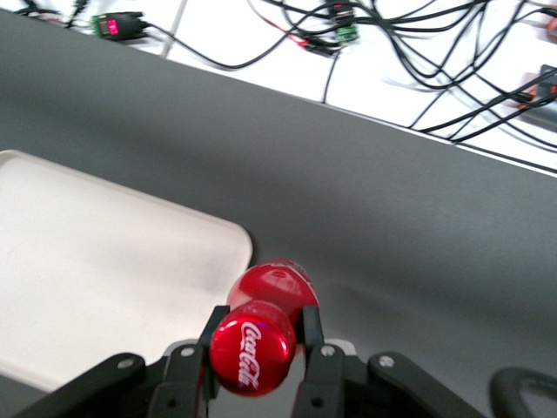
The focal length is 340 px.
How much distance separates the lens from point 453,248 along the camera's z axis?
41.2 centimetres

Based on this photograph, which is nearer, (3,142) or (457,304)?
(457,304)

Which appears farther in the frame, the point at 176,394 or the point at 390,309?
the point at 390,309

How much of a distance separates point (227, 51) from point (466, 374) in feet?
1.695

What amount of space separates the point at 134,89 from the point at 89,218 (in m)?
0.183

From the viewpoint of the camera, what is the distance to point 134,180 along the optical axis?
0.441 m

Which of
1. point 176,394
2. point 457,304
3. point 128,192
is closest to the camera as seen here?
point 176,394

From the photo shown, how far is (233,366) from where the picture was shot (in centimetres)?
11.2

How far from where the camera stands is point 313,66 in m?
0.453

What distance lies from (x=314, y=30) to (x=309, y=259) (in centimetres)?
30.8

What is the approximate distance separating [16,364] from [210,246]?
28.9 cm

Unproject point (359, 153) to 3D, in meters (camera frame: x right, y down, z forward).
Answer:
(0.099, -0.071, 0.428)

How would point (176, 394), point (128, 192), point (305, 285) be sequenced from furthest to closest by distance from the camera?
point (128, 192) > point (305, 285) > point (176, 394)

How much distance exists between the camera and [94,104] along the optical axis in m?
0.453

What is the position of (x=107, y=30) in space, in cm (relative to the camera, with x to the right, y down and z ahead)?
(-24.0, -24.5, 45.5)

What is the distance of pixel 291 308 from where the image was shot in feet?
0.473

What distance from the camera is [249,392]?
0.367ft

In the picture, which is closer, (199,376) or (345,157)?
(199,376)

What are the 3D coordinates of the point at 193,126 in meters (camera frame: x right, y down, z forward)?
(-0.117, -0.109, 0.443)

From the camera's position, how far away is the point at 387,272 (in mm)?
415

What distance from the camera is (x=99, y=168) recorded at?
444 millimetres

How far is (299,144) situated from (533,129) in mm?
300

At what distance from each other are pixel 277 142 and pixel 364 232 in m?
0.159
